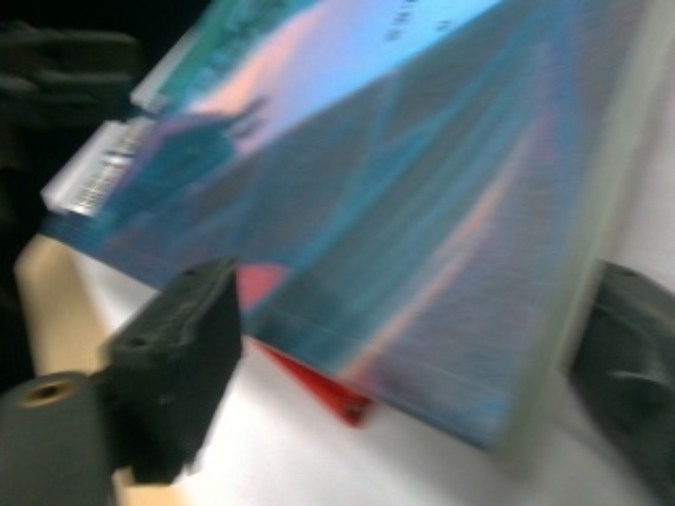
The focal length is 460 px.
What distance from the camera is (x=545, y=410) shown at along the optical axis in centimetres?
8.0

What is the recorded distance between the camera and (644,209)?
107 millimetres

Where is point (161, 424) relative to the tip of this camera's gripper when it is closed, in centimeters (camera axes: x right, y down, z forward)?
(-4.0, 1.9, -4.4)

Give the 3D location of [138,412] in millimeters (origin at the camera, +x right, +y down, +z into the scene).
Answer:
(-29, 23, 68)

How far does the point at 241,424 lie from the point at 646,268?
0.404 ft

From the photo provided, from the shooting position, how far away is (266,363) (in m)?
0.16

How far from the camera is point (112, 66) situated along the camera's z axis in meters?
0.30

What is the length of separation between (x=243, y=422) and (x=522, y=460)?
0.290ft

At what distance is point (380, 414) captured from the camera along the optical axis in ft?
0.40

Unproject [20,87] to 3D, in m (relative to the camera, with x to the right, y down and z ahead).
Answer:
(-0.151, -0.079, 0.224)

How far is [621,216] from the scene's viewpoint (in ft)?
0.34

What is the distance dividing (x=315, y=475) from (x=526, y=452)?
57 mm

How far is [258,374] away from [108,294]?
0.14 meters

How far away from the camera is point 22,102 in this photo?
8.87 inches

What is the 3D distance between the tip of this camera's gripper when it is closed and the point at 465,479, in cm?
4.8

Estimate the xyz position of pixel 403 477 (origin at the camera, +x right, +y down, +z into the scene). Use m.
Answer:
(0.016, 0.054, 0.109)

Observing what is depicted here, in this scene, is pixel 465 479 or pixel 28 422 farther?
pixel 465 479

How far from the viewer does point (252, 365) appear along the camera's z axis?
0.523 feet

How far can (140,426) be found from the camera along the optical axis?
69 millimetres

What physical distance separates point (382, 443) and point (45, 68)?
28.8 cm

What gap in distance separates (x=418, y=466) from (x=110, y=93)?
230 mm
